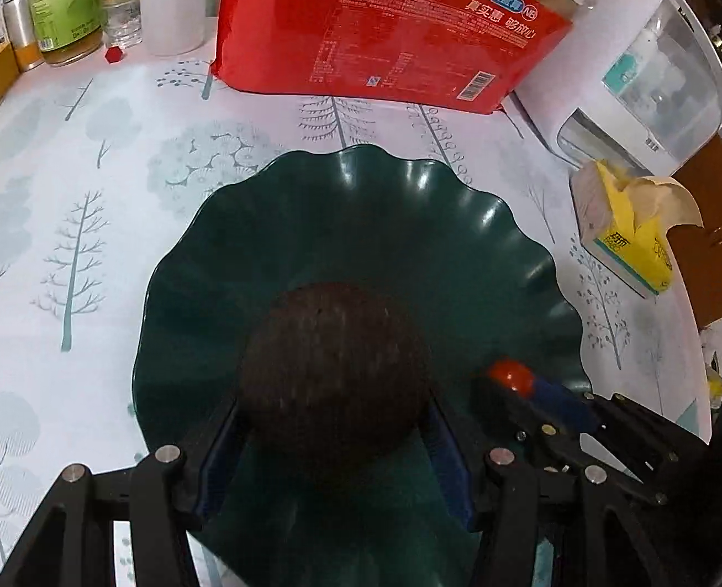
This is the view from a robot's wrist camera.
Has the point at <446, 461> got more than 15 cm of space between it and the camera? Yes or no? no
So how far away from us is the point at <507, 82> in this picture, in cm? 25.3 cm
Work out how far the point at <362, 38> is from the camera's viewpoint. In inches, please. 7.2 in
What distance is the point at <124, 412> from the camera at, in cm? 11.5 cm
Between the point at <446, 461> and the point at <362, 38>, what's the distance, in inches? 9.5 in
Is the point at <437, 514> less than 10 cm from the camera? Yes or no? no
